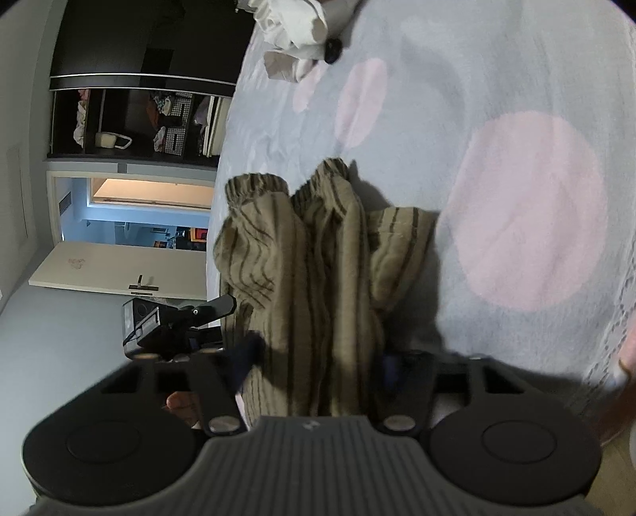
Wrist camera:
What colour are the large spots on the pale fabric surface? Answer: Pale pink
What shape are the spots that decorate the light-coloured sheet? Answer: The spots are round.
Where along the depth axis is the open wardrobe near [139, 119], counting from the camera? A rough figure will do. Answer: About 235 centimetres
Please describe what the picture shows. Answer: The picture, which appears turned on its side, shows a dark gripper in front of a crumpled striped garment on a spotted sheet, with an open doorway and dark shelving in the background.
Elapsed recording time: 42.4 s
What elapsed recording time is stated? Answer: The stated elapsed recording time is 42.4 s.
